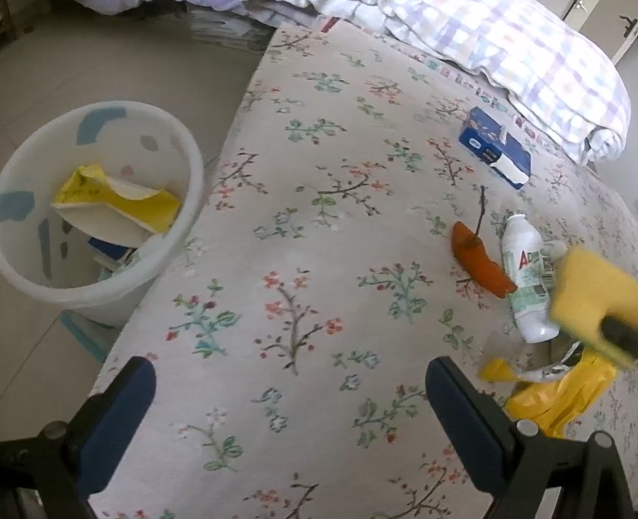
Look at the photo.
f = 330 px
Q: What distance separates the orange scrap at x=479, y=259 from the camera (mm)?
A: 230 mm
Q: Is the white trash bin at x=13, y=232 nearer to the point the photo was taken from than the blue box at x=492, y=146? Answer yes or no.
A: Yes
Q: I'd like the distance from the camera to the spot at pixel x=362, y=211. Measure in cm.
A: 23.0 cm
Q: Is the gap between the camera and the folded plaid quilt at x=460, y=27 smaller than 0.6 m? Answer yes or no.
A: Yes
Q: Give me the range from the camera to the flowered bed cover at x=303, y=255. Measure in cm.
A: 20.2 cm
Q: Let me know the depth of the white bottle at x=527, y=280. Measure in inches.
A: 9.3 in
